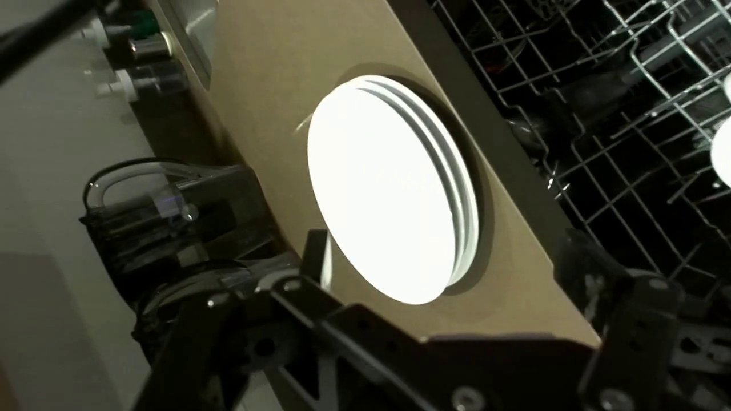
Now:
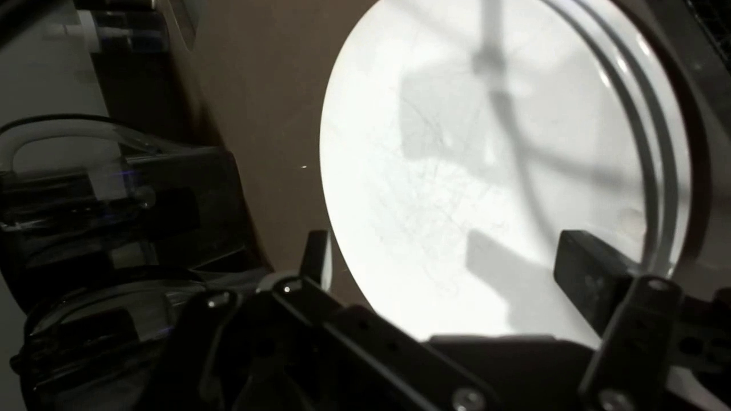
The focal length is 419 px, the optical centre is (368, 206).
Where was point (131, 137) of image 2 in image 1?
[176, 169]
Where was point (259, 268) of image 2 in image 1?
[285, 252]
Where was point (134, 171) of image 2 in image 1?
[183, 194]
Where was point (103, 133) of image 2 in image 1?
[158, 170]
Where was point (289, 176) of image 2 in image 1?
[296, 184]
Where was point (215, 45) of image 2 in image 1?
[227, 89]
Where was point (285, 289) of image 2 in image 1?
on the gripper
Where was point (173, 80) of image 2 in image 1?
[195, 110]
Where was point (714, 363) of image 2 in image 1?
on the gripper
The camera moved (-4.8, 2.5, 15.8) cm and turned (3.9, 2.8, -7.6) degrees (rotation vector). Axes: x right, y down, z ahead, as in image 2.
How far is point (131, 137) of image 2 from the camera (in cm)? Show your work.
Match in image 1: (176, 169)
Lens distortion: small
With the camera's turn undone = (176, 169) rotated by (-3.9, -2.8, 7.6) degrees = (157, 170)
Parallax in y = 170 - 137 = 33 px
Pixels from centre = 170 - 206 = -36 px
Depth = (focal length * move down - pixels from centre * move ahead) / parallax = (419 * 2.5 - (-36) * 15.8) / 33 = (1047.5 - (-568.8)) / 33 = 1616.3 / 33 = 49.0 cm
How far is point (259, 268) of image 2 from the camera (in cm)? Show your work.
Match in image 1: (285, 252)
Lens distortion: small
With the camera's turn undone = (285, 252) rotated by (-3.9, -2.8, 7.6) degrees = (255, 269)
Parallax in x = 255 - 259 = -4 px, too small to triangulate
Depth ~ 53.7 cm
